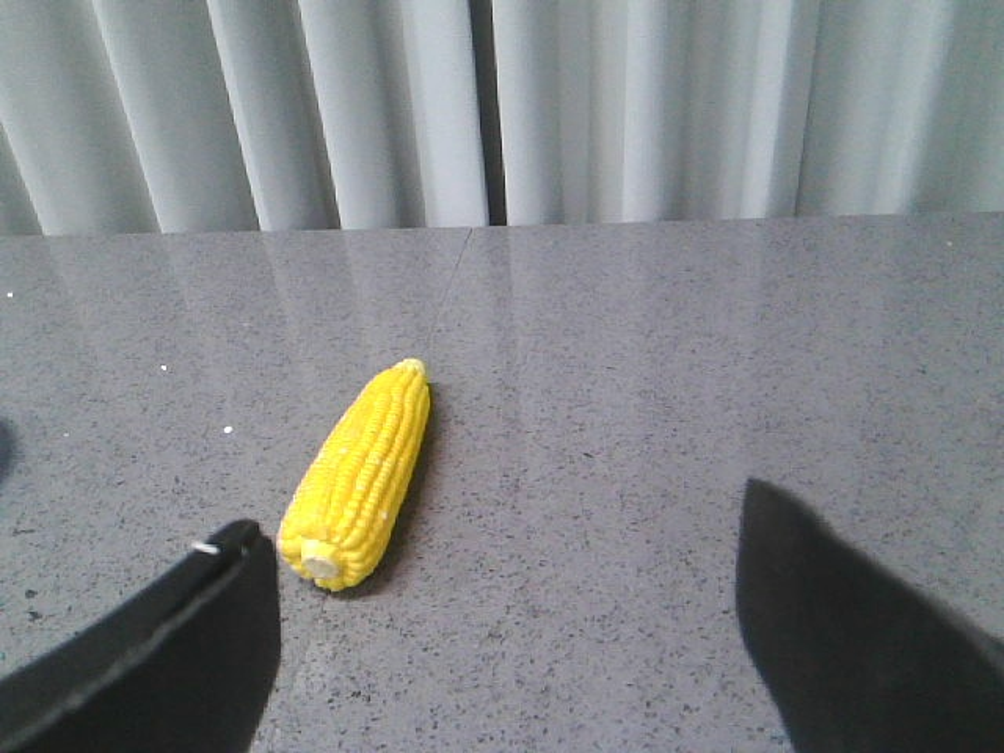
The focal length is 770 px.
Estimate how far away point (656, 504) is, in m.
0.412
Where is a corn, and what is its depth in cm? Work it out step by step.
Pixel: (339, 518)
Endpoints: (321, 449), (404, 490)
Apparent size = √((404 - 321)² + (490 - 449)²) = 93 px
Real size ≈ 4.7 cm
Depth = focal length · real size / apparent size = 770 · 4.7 / 93 = 38.9 cm
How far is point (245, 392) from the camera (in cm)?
53.5
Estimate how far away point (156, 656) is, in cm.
8.0
